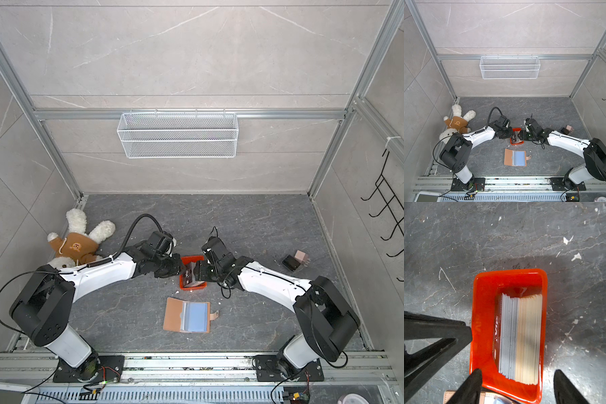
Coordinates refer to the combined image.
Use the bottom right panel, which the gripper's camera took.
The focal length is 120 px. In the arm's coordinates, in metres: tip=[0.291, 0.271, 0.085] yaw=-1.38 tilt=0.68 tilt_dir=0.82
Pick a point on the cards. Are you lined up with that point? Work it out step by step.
Cards: pixel (521, 336)
Going straight down, the gripper lands at: (530, 361)
Error right in the picture ≈ -0.010 m
Error up in the picture ≈ 0.022 m
Picture right, in the arm's axes = (cos(yaw), sin(yaw)) = (cos(-1.38), sin(-1.38)) = (0.190, -0.982)
Picture up, in the arm's axes = (-sin(yaw), cos(yaw)) = (0.982, 0.190)
Move = error right * picture right + error up * picture up = -0.010 * (0.190, -0.982) + 0.022 * (0.982, 0.190) = (0.020, 0.014) m
Goal = tip + move = (0.291, 0.271) + (0.020, 0.014) = (0.311, 0.285) m
Distance to move = sqrt(0.020^2 + 0.014^2) = 0.024 m
Lined up (within 0.02 m)? 0.024 >= 0.02, so no
